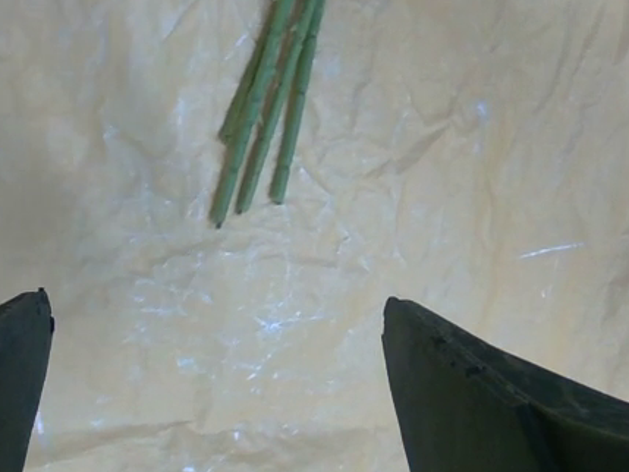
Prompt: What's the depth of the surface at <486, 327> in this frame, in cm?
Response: 32.8 cm, roughly.

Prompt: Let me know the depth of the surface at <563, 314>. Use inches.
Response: The camera is 14.0 in from the surface at <563, 314>.

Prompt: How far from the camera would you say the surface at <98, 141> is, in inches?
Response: About 8.7 in.

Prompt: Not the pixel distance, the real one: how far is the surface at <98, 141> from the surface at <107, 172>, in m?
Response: Approximately 0.012 m.

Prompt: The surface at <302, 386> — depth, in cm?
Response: I'd estimate 28.5 cm.

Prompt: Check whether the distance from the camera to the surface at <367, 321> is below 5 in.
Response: nope

